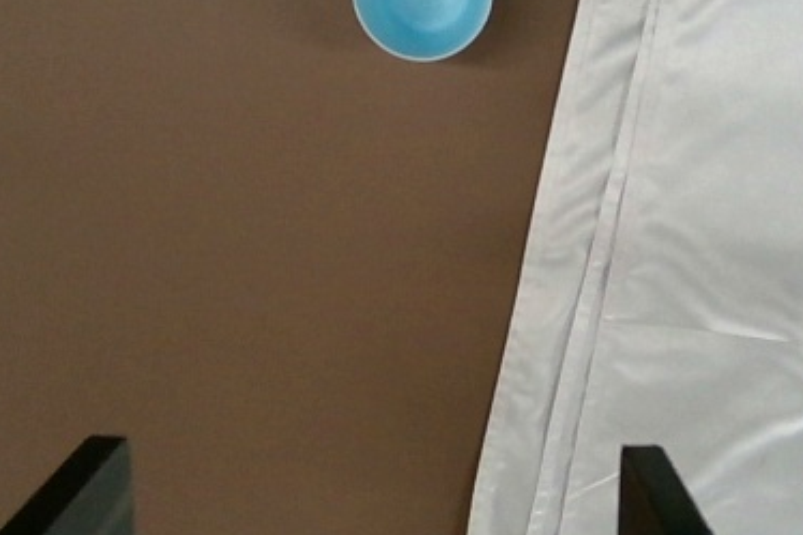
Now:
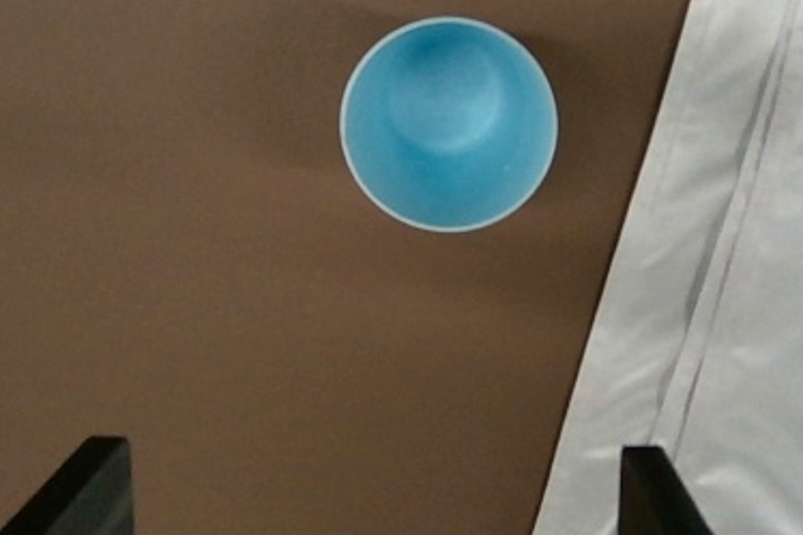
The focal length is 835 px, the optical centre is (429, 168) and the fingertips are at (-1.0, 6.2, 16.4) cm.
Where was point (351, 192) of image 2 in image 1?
[364, 57]
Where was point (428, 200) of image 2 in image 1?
[412, 44]
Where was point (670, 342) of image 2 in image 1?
[602, 166]
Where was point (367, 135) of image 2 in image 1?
[371, 1]
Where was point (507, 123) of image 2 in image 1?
out of view
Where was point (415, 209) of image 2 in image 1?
[403, 49]
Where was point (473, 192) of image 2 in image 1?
[442, 36]
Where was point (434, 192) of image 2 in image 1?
[418, 42]
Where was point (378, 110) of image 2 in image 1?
out of view
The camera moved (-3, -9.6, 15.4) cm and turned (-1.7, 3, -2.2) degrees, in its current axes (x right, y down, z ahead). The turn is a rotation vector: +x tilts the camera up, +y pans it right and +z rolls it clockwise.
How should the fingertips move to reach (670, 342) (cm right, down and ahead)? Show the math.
Same point in image 1: (602, 166)
Lens distortion: small
Corrected for the turn = (602, 166) rotated by (1.7, -3, 2.2) degrees = (557, 147)
Parallax in y = 147 − 342 = -195 px
Pixels from centre = 147 − 168 = -21 px
Depth = (focal length × move down − pixels from centre × move ahead) / parallax = (835 × (-9.6) − (-21) × 15.4) / (-195) = (-8016 − (-323.4)) / (-195) = -7692.6 / (-195) = 39.4 cm
Right of the camera = (x − centre x) × depth / focal length = (670 − 429) × 39.4 / 835 = 11.4 cm
Down from the camera = (y − centre y) × depth / focal length = (342 − 168) × 39.4 / 835 = 8.2 cm
Offset = (right, down, depth) − fingertips = (11.4, 8.2, 39.4) − (-1.0, 6.2, 16.4) = (12.4, 2.0, 23.0) cm
Is that point where the fingertips would close? no
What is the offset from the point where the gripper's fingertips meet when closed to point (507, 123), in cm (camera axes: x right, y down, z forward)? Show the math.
Same point in image 1: out of view, so can't triangulate
Depth ≈ 35.5 cm
Right of the camera = (x − centre x) × depth / focal length = (507 − 429) × 35.5 / 835 = 3.3 cm
Down from the camera = (y − centre y) × depth / focal length = (123 − 168) × 35.5 / 835 = -1.9 cm
Offset = (right, down, depth) − fingertips = (3.3, -1.9, 35.5) − (-1.0, 6.2, 16.4) = (4.3, -8.1, 19.1) cm
Is that point where the fingertips would close? no
